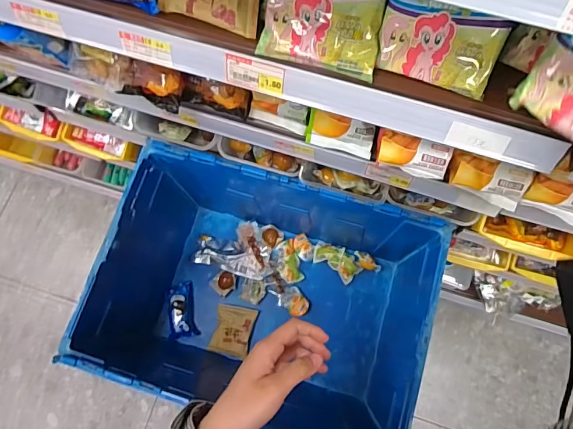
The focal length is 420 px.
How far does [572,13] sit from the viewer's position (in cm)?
25.4

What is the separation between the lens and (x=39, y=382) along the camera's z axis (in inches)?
53.94

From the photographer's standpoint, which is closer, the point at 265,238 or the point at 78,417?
the point at 265,238

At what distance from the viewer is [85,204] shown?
1.522m

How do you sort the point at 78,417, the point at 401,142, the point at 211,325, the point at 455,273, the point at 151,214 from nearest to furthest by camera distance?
1. the point at 401,142
2. the point at 151,214
3. the point at 211,325
4. the point at 455,273
5. the point at 78,417

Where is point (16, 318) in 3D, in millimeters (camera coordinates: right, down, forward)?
(-879, 343, 1426)

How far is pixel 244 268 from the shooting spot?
970mm

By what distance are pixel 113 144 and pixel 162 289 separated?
0.381 meters

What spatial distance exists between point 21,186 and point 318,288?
118.3 centimetres

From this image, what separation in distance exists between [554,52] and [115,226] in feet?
2.270

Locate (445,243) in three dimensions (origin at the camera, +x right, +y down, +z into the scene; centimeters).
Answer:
(27.8, 5.2, 70.9)

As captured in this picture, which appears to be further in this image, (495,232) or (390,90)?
(495,232)

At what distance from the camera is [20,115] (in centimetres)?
106.2

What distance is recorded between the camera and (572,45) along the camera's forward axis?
335mm

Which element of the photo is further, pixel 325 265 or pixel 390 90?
pixel 325 265

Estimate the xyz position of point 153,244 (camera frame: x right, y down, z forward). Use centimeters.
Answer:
(-27.9, 6.4, 90.1)

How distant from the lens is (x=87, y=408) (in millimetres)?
1354

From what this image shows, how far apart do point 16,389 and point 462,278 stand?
1.419 meters

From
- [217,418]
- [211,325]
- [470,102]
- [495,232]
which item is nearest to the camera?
[217,418]

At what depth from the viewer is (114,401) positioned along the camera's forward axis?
1.349m

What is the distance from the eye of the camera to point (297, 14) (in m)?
0.430

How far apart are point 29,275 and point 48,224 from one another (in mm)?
181

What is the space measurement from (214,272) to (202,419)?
0.590 m
